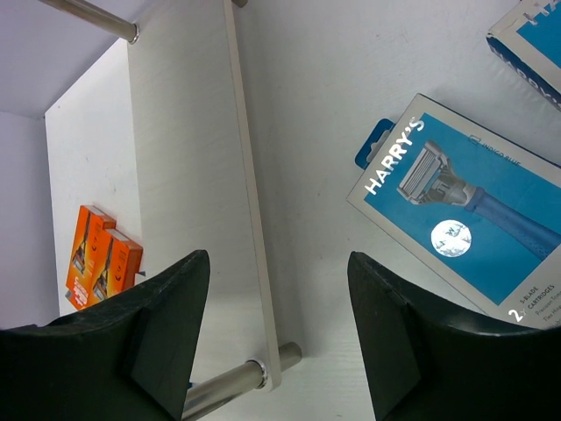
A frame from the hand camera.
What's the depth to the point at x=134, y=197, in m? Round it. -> 0.60
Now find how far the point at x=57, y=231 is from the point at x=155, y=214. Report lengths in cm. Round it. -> 49
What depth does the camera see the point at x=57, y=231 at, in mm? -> 791
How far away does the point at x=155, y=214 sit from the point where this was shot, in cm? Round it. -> 45
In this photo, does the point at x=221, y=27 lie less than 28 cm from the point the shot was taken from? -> No
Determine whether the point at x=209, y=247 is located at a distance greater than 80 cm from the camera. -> No
